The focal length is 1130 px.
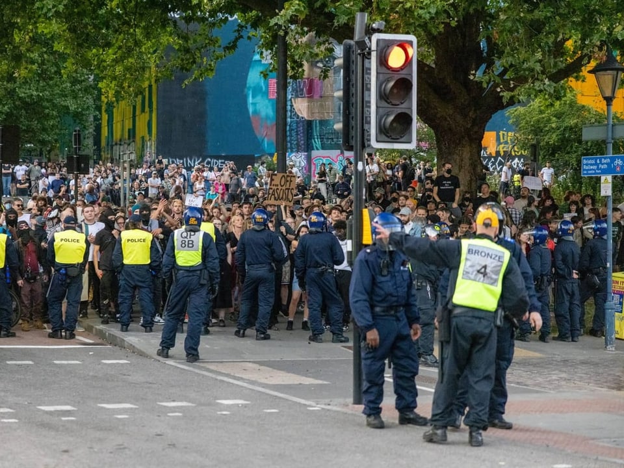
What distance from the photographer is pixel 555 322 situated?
1934 cm

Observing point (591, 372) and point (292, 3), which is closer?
point (591, 372)

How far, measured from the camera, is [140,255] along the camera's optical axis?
1612cm

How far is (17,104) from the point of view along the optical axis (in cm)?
5162

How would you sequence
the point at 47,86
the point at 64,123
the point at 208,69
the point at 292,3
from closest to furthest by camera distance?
the point at 292,3, the point at 208,69, the point at 47,86, the point at 64,123

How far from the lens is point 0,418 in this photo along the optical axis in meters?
9.63

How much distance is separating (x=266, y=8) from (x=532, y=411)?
1143 centimetres

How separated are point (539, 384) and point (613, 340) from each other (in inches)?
148

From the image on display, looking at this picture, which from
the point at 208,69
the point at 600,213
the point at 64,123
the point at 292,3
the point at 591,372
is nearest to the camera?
the point at 591,372

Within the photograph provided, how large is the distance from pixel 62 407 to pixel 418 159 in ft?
110

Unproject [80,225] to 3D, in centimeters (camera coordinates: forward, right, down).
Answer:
(1798, -367, -14)

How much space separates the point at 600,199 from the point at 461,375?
20.4 meters

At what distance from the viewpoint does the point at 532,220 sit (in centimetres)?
1822

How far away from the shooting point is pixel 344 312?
56.5 feet

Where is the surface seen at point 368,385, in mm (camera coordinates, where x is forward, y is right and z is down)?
(9289, 467, 1247)

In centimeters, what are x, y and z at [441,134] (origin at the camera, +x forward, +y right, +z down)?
(2150, 247, -190)

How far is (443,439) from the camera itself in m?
8.61

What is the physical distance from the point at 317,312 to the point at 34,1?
352 inches

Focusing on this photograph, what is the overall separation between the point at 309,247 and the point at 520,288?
7306 mm

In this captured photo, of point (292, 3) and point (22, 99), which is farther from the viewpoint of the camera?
point (22, 99)

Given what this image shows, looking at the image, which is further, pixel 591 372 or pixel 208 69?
pixel 208 69

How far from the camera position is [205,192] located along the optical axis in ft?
110

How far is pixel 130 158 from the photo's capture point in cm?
6325
